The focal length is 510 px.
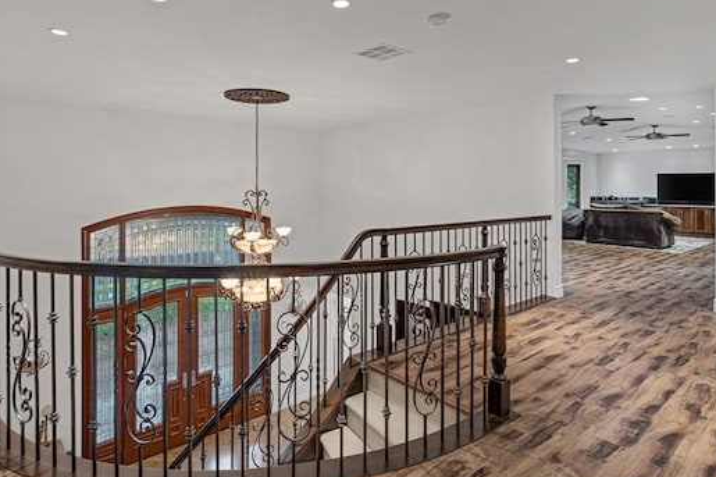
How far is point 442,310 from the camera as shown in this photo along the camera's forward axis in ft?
10.5

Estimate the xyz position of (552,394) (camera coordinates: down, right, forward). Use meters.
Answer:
(1.06, 1.32, 3.47)

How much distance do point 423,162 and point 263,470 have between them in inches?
225

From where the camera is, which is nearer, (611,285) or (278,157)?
(611,285)

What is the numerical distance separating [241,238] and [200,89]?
1.72 meters

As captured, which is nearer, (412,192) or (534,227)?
(534,227)

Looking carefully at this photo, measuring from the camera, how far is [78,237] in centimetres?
667

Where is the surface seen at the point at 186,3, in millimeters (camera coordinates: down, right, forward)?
(-1477, -1075, 3142)

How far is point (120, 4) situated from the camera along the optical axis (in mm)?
3148

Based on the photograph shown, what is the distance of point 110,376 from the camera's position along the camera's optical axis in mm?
7736

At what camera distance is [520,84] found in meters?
5.36

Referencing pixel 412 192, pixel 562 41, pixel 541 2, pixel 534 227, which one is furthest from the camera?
pixel 412 192

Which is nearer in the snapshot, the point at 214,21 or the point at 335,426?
the point at 214,21

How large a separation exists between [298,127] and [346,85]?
10.9 ft

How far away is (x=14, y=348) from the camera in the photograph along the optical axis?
20.4 ft

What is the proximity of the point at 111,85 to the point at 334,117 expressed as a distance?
320cm

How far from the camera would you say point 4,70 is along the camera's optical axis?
4694 millimetres

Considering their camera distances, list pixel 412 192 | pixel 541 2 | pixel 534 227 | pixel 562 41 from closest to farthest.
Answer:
pixel 541 2
pixel 562 41
pixel 534 227
pixel 412 192

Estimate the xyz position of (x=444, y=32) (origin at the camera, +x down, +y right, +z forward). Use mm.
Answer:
(-1505, 629, 3681)

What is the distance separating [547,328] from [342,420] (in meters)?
3.22

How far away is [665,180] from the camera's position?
1511 cm

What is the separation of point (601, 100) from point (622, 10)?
346cm

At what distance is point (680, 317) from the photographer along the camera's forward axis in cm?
541
